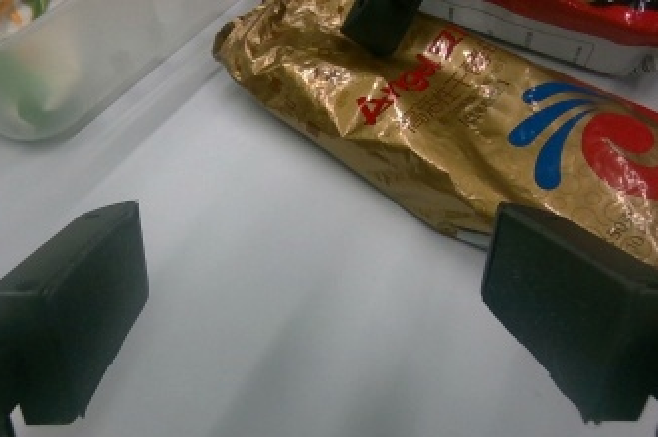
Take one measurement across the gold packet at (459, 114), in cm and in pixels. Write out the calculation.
Real span ≈ 7.3 cm
Edge pixels: (416, 215), (490, 42)
Span in pixels = √((490 - 416)² + (215 - 42)²) = 188 px
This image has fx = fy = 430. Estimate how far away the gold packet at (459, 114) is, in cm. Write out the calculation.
Distance = focal length × real span / span in pixels = 430 × 7.3 / 188 = 16.7 cm
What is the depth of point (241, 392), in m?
0.130
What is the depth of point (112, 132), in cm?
19.8
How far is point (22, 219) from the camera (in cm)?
17.1
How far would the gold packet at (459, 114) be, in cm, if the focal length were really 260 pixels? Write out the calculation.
Distance = focal length × real span / span in pixels = 260 × 7.3 / 188 = 10.1 cm
